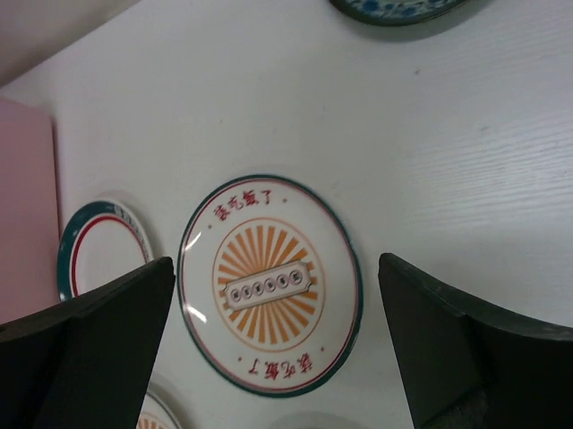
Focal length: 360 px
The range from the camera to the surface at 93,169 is 42.3 cm.
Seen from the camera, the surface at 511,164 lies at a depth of 21.6 cm.
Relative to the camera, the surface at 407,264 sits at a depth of 12.6 cm.
